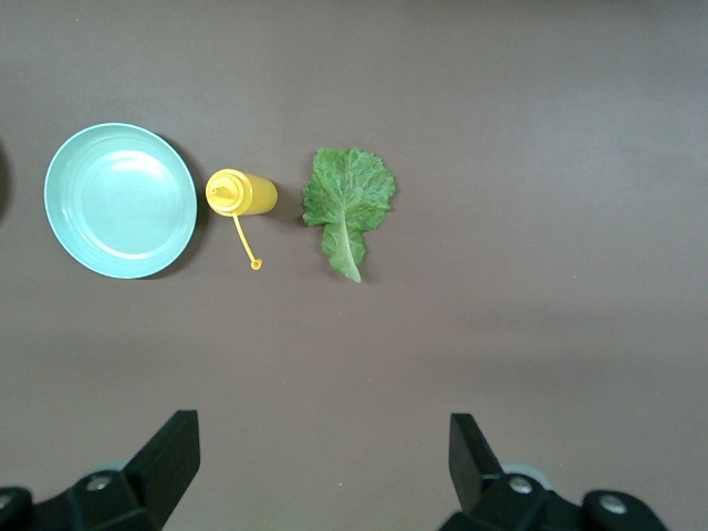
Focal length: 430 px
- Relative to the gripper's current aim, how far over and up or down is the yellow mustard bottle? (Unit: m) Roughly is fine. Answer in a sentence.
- Relative to where the gripper currently aims, the yellow mustard bottle lies 0.10 meters left and 0.10 meters up.
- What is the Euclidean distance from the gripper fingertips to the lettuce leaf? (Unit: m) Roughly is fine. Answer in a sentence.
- The separation between the fingertips and the lettuce leaf measures 0.41 meters.
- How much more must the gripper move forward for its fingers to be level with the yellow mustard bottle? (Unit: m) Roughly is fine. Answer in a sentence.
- Only counting the approach direction, the yellow mustard bottle is forward of the fingertip plane by 0.27 meters.
